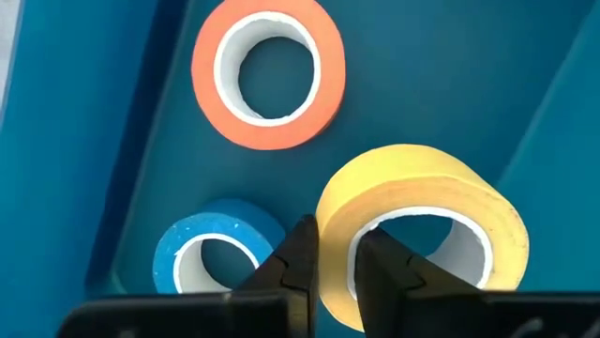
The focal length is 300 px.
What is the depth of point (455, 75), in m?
0.13
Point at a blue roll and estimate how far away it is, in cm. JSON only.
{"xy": [173, 248], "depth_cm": 12.9}
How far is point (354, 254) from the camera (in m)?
0.09
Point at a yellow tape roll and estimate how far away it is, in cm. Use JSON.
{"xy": [422, 178], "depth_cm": 7.9}
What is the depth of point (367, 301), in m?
0.08
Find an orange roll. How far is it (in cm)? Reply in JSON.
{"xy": [208, 66], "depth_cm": 11.3}
